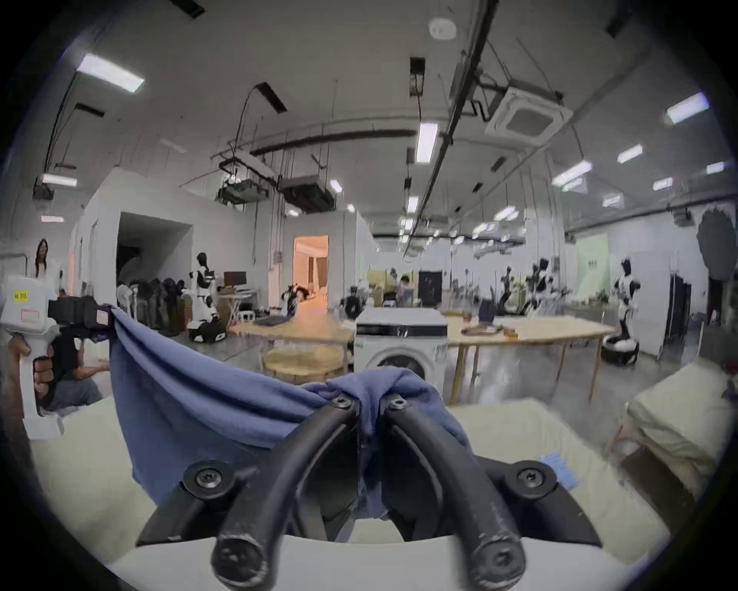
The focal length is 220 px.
(1) Which is farther out, pixel <237, 225> or pixel <440, 283>?
Solution: pixel <440, 283>
(2) Is pixel <517, 285> set back farther from the camera than pixel <466, 261>? True or false?
Solution: False
(3) From this vantage point, how far off is pixel <259, 249>? Measure in metres. Just the number.
Solution: 5.75
(4) please estimate depth for pixel <364, 330>
Measure in metres. Just the number.
Solution: 1.34
(5) If I'm looking through this camera, how far away is pixel <503, 334>? Measure in metres. Just the number.
Solution: 1.35
(6) Measure the straight-line distance from pixel <237, 225> to pixel <364, 330>. Measure in metres. Just the number.
Solution: 5.78
